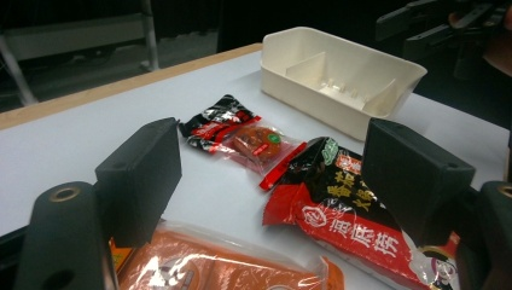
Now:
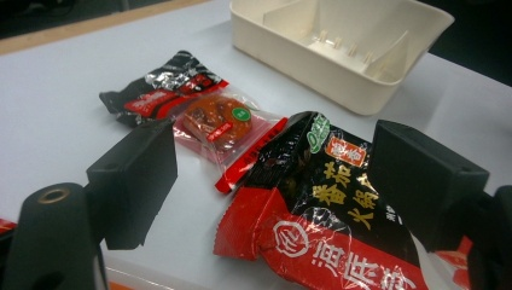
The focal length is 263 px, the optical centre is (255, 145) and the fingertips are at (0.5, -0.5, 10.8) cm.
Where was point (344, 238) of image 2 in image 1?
[351, 216]
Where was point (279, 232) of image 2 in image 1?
[306, 213]
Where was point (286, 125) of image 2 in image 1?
[306, 146]
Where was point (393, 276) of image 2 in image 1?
[383, 237]
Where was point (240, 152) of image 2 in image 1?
[274, 165]
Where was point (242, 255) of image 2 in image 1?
[284, 220]
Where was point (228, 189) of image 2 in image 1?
[268, 188]
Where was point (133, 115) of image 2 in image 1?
[198, 138]
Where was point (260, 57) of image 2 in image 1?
[283, 99]
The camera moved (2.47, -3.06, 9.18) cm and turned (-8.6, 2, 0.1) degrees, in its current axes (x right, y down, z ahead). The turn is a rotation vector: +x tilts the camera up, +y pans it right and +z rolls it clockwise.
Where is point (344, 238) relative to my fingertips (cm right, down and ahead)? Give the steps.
In image 1: (351, 216)
Lens distortion: small
With the camera's turn undone = (351, 216) rotated by (8.6, -2, -0.1) degrees = (338, 174)
Shift in y = 174 - 238 = -64 px
Pixels from centre = 174 - 145 = 29 px
Depth = (focal length * move down - pixels from centre * move ahead) / shift = (263 * (-3.06) - 29 * 9.18) / (-64) = (-804.78 - 266.22) / (-64) = -1071 / (-64) = 16.7 cm
Right of the camera = (x - centre x) * depth / focal length = (344 - 255) * 16.7 / 263 = 5.7 cm
Down from the camera = (y - centre y) * depth / focal length = (238 - 145) * 16.7 / 263 = 5.9 cm
Offset = (right, down, depth) - fingertips = (5.7, 5.9, 16.7) - (0.5, -0.5, 10.8) = (5.2, 6.4, 5.9) cm
Between the fingers? no
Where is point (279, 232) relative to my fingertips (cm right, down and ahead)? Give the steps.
In image 1: (306, 213)
Lens distortion: small
With the camera's turn undone = (306, 213) rotated by (8.6, -2, -0.1) degrees = (295, 172)
Shift in y = 172 - 232 = -60 px
Pixels from centre = 172 - 145 = 27 px
Depth = (focal length * move down - pixels from centre * move ahead) / shift = (263 * (-3.06) - 27 * 9.18) / (-60) = (-804.78 - 247.86) / (-60) = -1052.64 / (-60) = 17.5 cm
Right of the camera = (x - centre x) * depth / focal length = (279 - 255) * 17.5 / 263 = 1.6 cm
Down from the camera = (y - centre y) * depth / focal length = (232 - 145) * 17.5 / 263 = 5.8 cm
Offset = (right, down, depth) - fingertips = (1.6, 5.8, 17.5) - (0.5, -0.5, 10.8) = (1.1, 6.3, 6.7) cm
Between the fingers? no
